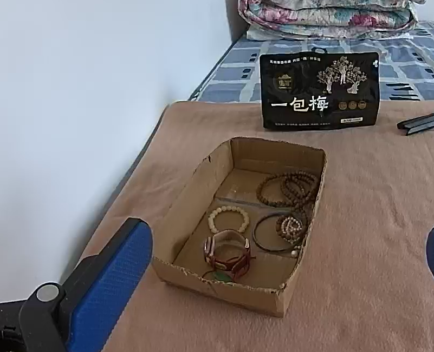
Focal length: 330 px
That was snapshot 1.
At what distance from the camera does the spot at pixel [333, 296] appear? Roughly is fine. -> about 35 centimetres
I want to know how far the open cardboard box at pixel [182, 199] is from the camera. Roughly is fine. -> about 45 centimetres
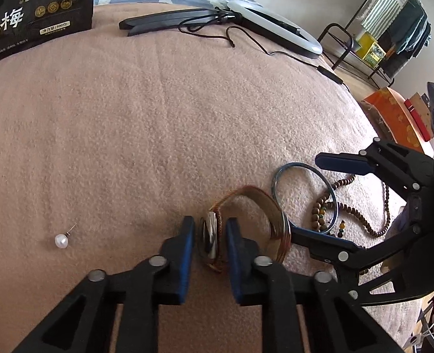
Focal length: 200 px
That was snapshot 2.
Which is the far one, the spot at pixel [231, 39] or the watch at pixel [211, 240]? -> the spot at pixel [231, 39]
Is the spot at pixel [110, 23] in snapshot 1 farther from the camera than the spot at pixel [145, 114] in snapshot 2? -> yes
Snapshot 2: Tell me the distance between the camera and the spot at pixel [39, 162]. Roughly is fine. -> about 10 centimetres
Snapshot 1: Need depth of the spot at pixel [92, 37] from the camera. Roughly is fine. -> about 48 centimetres
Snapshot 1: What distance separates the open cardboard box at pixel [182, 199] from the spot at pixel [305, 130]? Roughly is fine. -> about 31 centimetres
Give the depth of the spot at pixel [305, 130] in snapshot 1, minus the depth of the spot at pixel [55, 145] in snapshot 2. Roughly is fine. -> 52 centimetres
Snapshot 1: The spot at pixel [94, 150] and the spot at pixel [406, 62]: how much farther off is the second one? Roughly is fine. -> about 37 centimetres
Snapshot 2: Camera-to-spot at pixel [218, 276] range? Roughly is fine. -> about 11 centimetres
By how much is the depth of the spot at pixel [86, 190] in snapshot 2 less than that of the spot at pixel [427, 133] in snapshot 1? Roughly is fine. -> 45 centimetres
